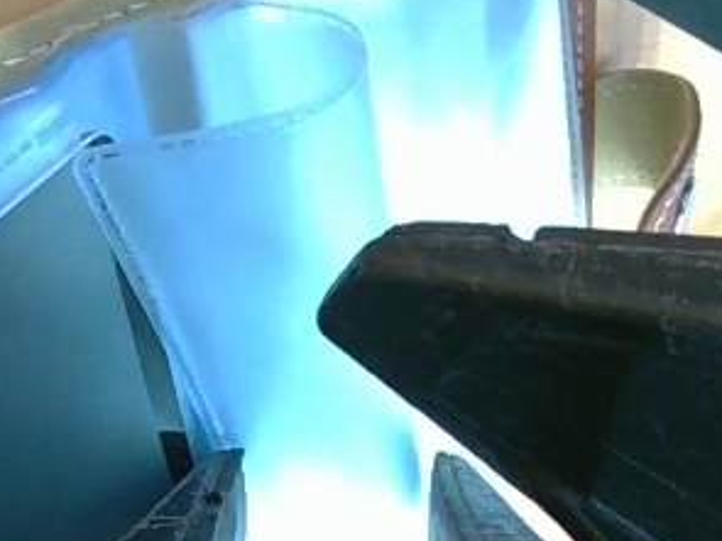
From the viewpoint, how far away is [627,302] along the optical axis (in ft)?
0.259

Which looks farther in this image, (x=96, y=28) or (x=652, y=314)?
(x=96, y=28)

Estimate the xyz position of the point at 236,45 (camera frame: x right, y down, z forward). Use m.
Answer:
(-0.013, -0.024, 0.115)

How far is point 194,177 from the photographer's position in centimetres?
11.0

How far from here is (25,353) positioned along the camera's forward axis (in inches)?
4.35

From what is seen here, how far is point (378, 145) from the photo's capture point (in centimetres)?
14.0

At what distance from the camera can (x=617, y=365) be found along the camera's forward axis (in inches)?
3.25

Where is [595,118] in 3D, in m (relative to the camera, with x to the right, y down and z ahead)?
(0.037, -0.024, 0.171)

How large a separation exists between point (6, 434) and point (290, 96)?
48mm

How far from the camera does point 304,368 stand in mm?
136

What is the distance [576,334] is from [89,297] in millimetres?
57

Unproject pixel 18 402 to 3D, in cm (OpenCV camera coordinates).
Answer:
(-3.7, 1.4, 11.2)

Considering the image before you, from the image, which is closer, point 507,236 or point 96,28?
point 507,236

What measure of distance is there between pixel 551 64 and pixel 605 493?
0.080 metres

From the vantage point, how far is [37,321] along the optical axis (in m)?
0.110

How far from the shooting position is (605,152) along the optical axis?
0.174m

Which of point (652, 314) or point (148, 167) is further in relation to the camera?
point (148, 167)

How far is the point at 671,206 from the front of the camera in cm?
17.4

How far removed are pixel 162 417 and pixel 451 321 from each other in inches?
2.16
